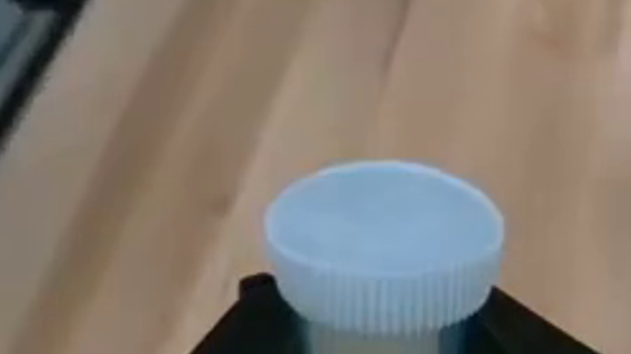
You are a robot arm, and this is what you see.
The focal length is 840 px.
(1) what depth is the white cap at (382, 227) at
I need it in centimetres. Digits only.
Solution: 8.8
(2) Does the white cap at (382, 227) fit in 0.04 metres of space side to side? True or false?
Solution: True.
